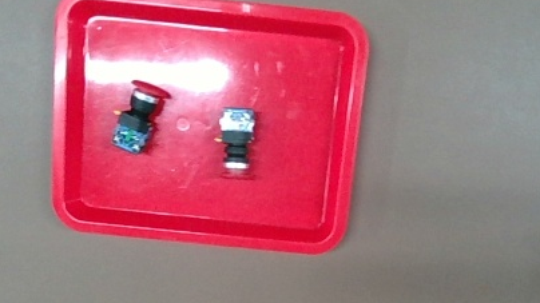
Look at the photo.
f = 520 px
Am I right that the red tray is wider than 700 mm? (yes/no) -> No
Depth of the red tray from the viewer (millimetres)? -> 581 mm
